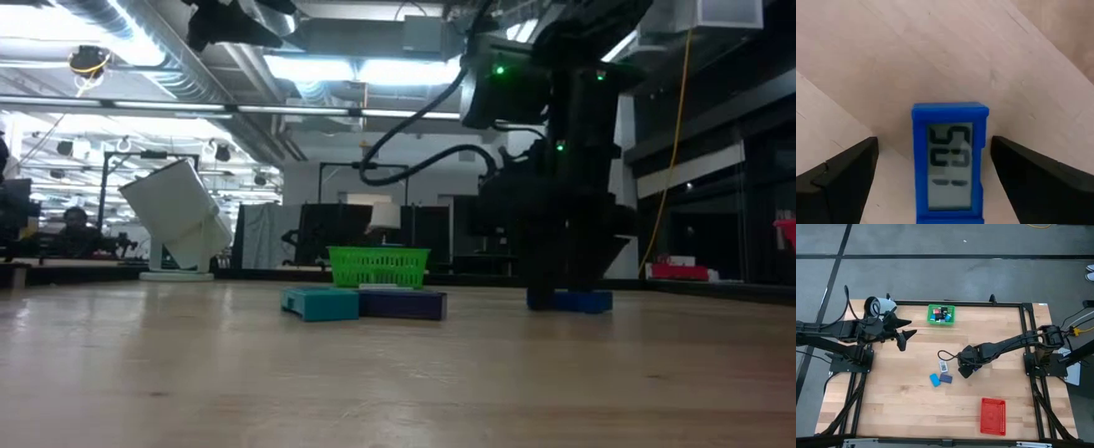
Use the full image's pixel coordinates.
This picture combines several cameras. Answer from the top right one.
What distance separates the grey digit display at (x=950, y=158) from the camera? Say it as you would aloud.

three inches

